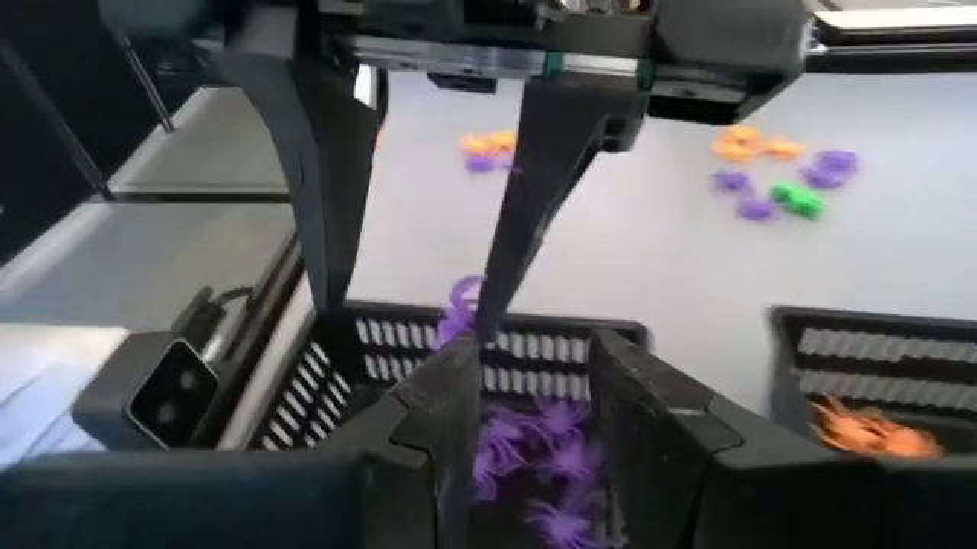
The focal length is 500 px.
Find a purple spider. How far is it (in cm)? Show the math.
Location: (574, 459)
Edge pixels: (569, 479), (571, 441)
Size in pixels = sqrt((571 - 569)^2 + (479 - 441)^2) = 38 px
Physical size ≈ 1.7 cm
Depth = focal length * physical size / size in pixels = 500 * 1.7 / 38 = 22.4 cm
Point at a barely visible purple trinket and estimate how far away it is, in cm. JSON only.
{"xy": [754, 208], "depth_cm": 35.1}
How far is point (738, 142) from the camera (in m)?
0.413
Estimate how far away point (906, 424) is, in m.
0.229
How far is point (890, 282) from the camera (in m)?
0.296
